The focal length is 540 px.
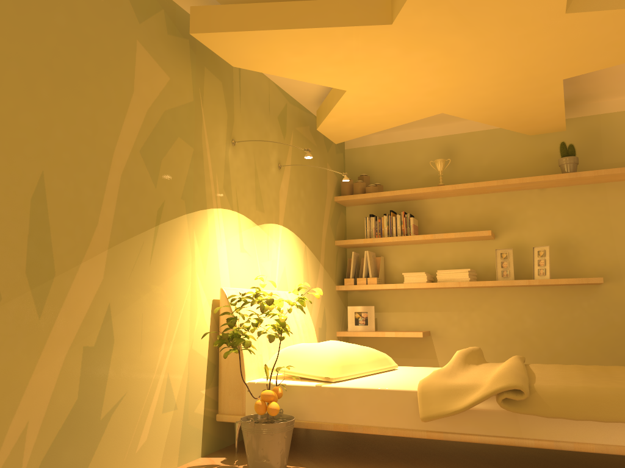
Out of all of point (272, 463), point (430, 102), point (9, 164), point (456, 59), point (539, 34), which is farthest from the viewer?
point (430, 102)

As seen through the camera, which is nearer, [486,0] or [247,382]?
[486,0]

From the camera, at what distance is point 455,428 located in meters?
2.43

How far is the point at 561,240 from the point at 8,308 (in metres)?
3.93

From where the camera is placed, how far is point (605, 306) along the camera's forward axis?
4.17 meters

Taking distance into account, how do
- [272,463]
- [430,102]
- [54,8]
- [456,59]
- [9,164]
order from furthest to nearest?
[430,102] > [456,59] > [272,463] > [54,8] > [9,164]

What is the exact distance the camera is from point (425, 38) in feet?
9.22

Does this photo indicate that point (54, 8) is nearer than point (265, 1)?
Yes

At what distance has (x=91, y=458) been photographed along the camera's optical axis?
218 cm

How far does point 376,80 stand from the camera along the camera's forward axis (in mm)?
3324

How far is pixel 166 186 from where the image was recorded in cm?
273

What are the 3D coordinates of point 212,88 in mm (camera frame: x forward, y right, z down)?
(3167, -588, -852)

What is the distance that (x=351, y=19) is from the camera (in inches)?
106

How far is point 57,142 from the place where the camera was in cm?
213

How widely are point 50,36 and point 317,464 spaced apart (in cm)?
227

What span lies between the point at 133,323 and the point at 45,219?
641 millimetres

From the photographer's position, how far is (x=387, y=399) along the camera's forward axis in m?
2.57

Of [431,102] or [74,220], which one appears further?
[431,102]

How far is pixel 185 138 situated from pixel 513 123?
2.54 metres

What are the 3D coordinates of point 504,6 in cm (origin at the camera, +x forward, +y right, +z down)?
(252, 90, -106)

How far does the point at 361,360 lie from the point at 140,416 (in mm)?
1248

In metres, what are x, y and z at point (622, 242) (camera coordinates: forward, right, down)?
(4.17, 2.39, 0.06)

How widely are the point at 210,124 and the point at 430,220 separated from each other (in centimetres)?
240
